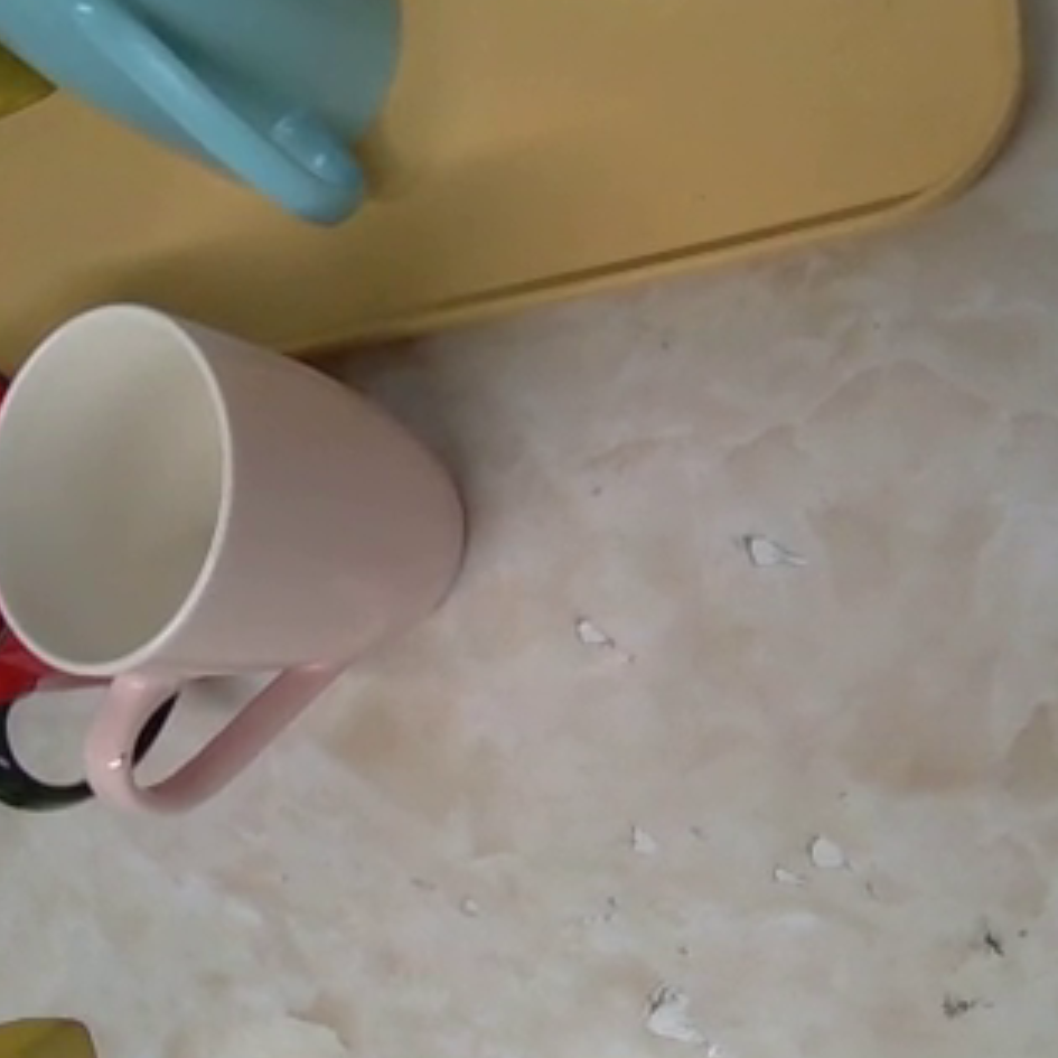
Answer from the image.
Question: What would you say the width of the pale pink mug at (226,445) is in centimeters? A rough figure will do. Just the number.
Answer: 9

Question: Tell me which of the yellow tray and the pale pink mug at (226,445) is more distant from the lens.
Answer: yellow tray

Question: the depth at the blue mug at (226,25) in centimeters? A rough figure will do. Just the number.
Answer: 34

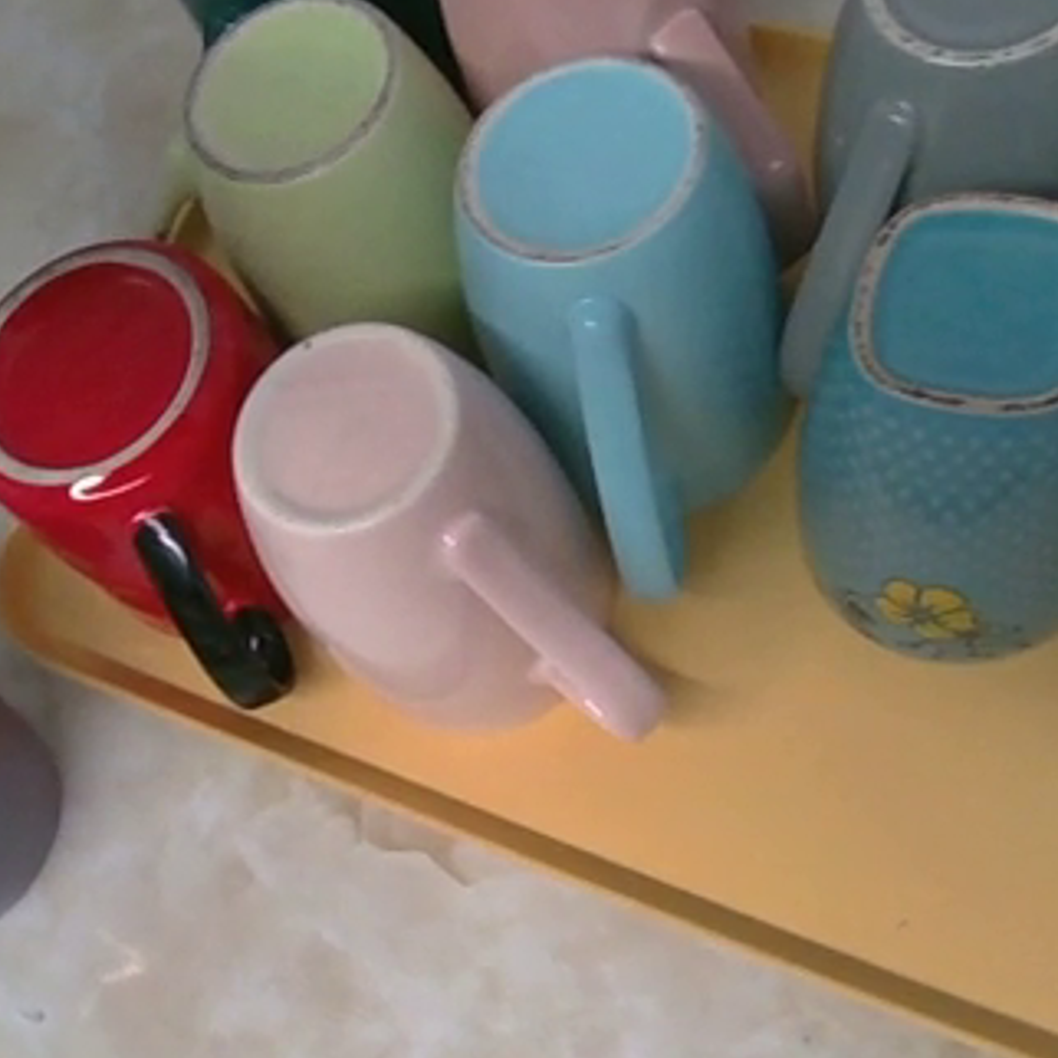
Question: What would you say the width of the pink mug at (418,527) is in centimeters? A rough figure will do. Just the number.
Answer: 7

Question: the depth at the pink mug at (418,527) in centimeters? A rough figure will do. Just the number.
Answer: 27

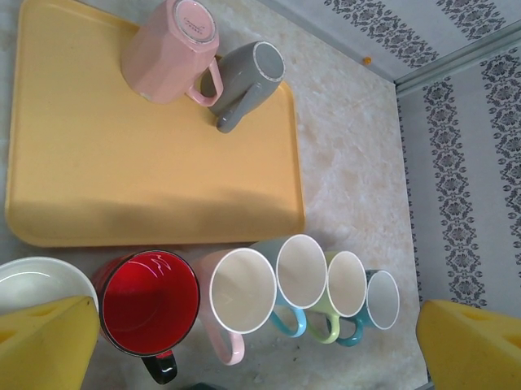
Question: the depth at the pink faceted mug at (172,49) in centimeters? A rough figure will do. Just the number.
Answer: 31

